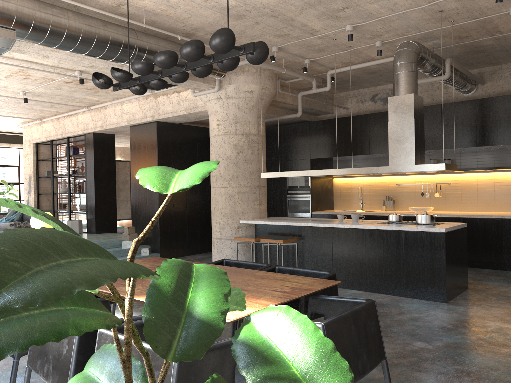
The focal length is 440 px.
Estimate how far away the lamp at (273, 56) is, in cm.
715.0
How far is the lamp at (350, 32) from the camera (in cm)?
624.9
